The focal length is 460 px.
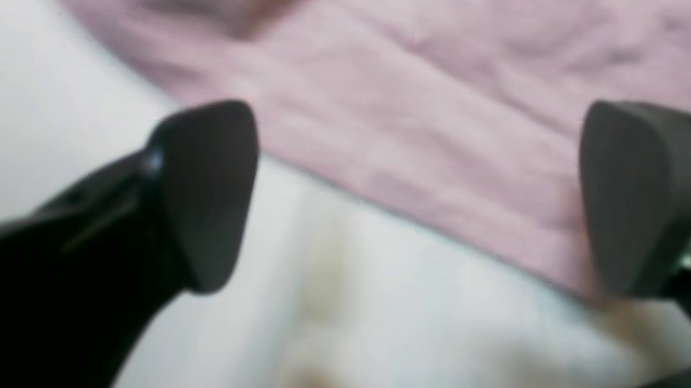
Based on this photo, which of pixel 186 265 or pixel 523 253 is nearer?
pixel 186 265

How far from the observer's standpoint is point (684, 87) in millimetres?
157

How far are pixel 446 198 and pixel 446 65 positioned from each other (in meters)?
0.05

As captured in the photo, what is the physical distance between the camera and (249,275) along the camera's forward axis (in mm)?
172

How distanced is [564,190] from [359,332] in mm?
92

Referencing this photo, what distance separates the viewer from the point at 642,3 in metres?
0.15

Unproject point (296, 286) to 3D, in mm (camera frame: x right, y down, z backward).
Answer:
(-16, 32, -172)

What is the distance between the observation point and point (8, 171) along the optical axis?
0.17 m

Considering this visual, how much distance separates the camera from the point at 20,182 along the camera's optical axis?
0.17m

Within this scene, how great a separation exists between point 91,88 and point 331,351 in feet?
0.40

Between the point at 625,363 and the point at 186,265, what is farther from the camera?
the point at 625,363

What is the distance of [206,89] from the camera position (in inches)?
6.62

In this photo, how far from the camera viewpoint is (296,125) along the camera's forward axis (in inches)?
6.47

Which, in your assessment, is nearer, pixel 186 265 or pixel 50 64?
pixel 186 265

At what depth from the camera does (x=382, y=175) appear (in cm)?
16.5

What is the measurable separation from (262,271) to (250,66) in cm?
7.2

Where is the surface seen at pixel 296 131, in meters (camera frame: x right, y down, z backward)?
(-0.016, -0.022, -0.165)

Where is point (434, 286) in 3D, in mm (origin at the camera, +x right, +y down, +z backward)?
(33, 34, -170)

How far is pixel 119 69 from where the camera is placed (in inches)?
6.58

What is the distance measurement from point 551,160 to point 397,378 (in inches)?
3.90

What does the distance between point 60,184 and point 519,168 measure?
0.516ft
